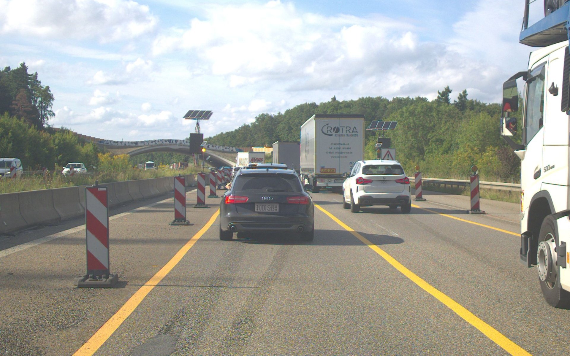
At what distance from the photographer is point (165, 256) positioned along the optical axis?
16.5 m

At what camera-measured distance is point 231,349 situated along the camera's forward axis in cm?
841

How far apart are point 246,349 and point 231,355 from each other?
0.30 m

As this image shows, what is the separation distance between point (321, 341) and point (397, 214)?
22.0m

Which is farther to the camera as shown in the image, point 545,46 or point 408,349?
point 545,46

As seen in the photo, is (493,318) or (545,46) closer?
(493,318)

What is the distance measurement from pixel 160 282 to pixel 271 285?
141 cm

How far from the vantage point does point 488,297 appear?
1170 cm

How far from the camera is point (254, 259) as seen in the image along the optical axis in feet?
53.2

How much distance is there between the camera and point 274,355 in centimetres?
817

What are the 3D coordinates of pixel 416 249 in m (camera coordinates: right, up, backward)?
(2.40, -1.35, -18.31)

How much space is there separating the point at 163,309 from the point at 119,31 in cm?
374

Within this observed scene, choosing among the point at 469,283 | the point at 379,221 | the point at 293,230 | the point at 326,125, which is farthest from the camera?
the point at 326,125

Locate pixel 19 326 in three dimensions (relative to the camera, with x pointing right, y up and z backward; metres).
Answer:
(-2.47, -1.41, -9.53)

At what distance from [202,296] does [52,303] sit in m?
1.67

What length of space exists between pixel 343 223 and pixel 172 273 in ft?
41.4

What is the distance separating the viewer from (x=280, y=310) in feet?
34.3

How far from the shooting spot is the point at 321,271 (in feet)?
47.7

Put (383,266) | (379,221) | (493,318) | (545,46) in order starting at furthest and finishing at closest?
(379,221)
(383,266)
(545,46)
(493,318)

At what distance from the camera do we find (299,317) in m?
10.0

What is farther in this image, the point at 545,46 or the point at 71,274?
the point at 71,274

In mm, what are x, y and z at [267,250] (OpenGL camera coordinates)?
(-279, -1333, -17855)

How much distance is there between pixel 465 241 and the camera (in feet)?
67.3
